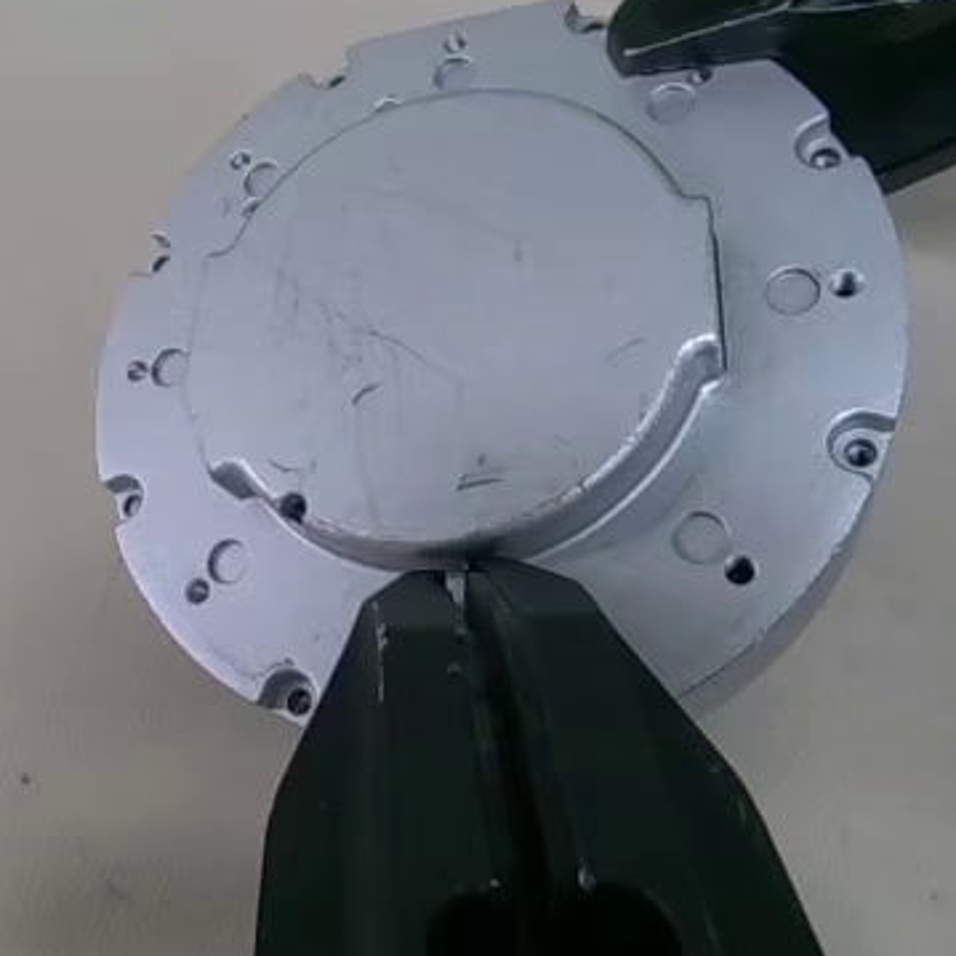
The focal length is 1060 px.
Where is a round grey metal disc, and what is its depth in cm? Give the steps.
Location: (491, 294)
Edge pixels: (102, 379), (902, 329)
Apparent span = sqrt((902 - 102)^2 + (379 - 329)^2) = 802 px
Real span: about 8.5 cm
Depth = focal length * real span / apparent span = 1060 * 8.5 / 802 = 11.2 cm
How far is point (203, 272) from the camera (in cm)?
12.6
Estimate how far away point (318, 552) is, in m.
0.109
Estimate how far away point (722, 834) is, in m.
0.064
